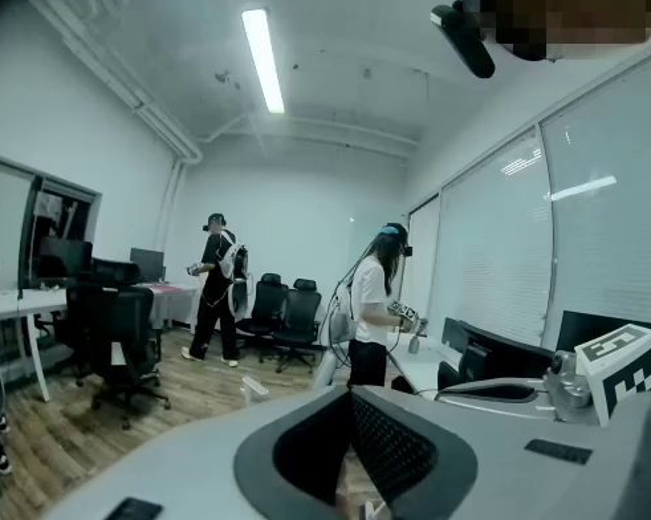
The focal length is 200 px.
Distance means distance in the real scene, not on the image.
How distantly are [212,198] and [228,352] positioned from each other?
2455 mm

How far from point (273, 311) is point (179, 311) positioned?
1.773 metres

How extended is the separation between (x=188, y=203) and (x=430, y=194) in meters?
3.730

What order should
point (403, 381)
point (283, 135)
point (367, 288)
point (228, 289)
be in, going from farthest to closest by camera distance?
1. point (283, 135)
2. point (228, 289)
3. point (403, 381)
4. point (367, 288)

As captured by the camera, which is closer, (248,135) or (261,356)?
(261,356)

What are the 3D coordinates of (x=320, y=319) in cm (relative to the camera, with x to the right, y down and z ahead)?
(-9.4, 91.0, 301.3)

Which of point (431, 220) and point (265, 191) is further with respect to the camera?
point (265, 191)

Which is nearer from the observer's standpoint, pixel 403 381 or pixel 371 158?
pixel 403 381

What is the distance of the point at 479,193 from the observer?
139.8 centimetres

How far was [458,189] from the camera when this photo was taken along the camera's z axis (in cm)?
171.7

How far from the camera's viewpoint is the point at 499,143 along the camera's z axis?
1122 mm

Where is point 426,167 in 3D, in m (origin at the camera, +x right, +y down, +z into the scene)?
(1.372, -1.344, 2.529)

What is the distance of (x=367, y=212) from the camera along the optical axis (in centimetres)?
318.7

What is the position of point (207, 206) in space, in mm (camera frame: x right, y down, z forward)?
(-1971, -927, 3177)

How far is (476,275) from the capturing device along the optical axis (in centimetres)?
130.5

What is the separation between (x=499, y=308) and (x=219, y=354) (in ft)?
10.066

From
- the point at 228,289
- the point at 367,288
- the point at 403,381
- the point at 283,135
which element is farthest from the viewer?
the point at 283,135

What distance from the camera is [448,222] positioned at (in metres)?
1.828

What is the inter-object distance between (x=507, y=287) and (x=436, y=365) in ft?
2.310

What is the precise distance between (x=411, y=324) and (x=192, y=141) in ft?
12.865

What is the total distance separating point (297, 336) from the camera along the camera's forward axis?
2417 millimetres

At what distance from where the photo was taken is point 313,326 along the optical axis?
109.09 inches

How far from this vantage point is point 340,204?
10.530ft
